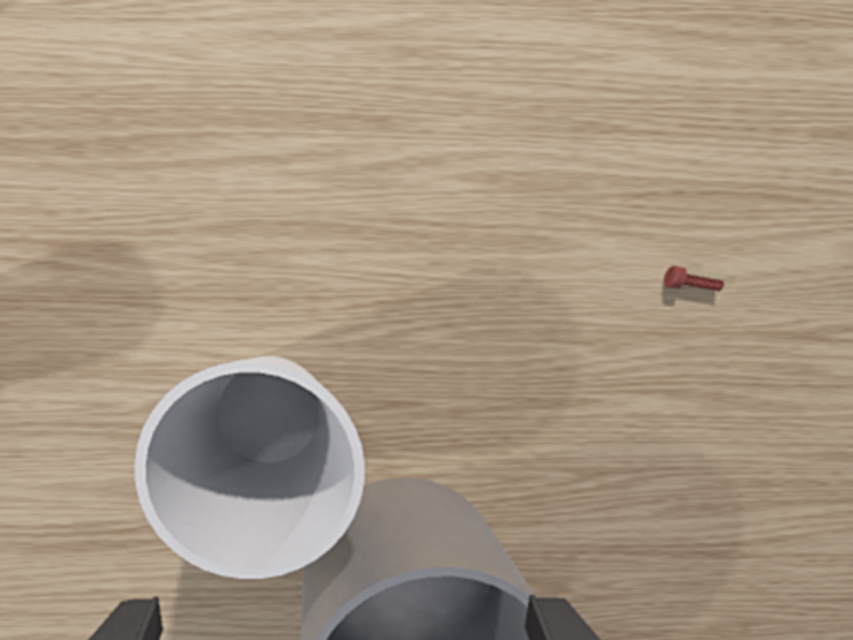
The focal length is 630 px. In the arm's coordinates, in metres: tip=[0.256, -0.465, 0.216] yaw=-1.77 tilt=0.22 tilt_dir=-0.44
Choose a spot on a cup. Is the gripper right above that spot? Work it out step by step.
Cup: pixel (250, 469)
Going straight down, the gripper lands at: (327, 425)
Offset right in the picture ≈ -0.032 m
Offset up in the picture ≈ -0.023 m
Picture right, in the arm's axes = (cos(yaw), sin(yaw)) = (cos(-1.77), sin(-1.77)) = (-0.198, -0.980)
Picture up, in the arm's axes = (-sin(yaw), cos(yaw)) = (0.980, -0.198)
Move = offset right × picture right + offset up × picture up = -0.032 × (-0.198, -0.980) + (-0.023) × (0.980, -0.198) = (-0.016, 0.036) m
Goal = tip + move = (0.256, -0.465) + (-0.016, 0.036) = (0.240, -0.429) m
Length of the move = √((-0.016)² + 0.036²) = 0.039 m
Lined up (within 0.02 m)? 0.039 ≥ 0.02, so no
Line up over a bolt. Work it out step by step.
Bolt: pixel (682, 279)
Going straight down, the gripper lands at: (327, 425)
Offset right in the picture ≈ 0.146 m
Offset up in the picture ≈ 0.054 m
Picture right, in the arm's axes = (cos(yaw), sin(yaw)) = (cos(-1.77), sin(-1.77)) = (-0.198, -0.980)
Picture up, in the arm's axes = (-sin(yaw), cos(yaw)) = (0.980, -0.198)
Move = offset right × picture right + offset up × picture up = 0.146 × (-0.198, -0.980) + 0.054 × (0.980, -0.198) = (0.024, -0.154) m
Goal = tip + move = (0.256, -0.465) + (0.024, -0.154) = (0.280, -0.619) m
Length of the move = √(0.024² + (-0.154)²) = 0.156 m
Lined up before moving (within 0.02 m)? 0.156 ≥ 0.02, so no
